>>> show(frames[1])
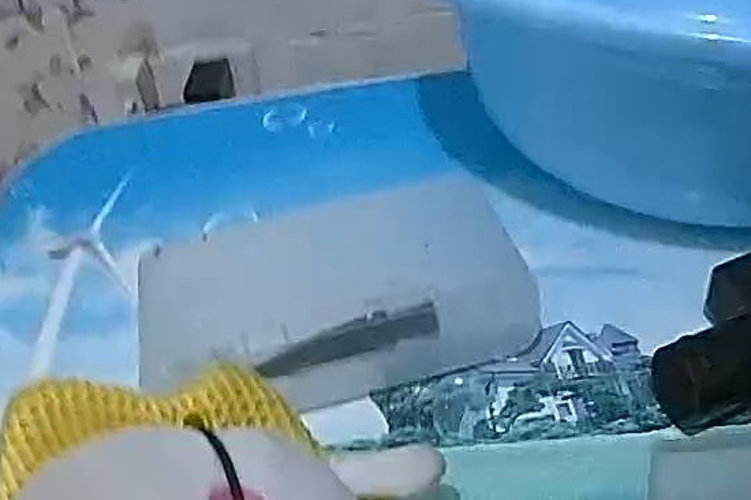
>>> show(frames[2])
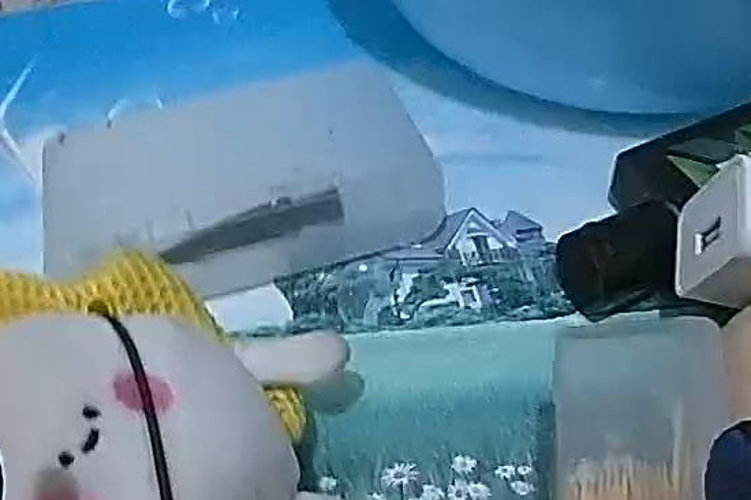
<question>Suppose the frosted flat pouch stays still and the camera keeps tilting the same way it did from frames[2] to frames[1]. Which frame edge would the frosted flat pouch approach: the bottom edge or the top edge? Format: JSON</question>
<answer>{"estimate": "the bottom edge"}</answer>
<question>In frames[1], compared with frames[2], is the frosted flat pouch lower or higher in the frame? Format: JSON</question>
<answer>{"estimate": "lower"}</answer>
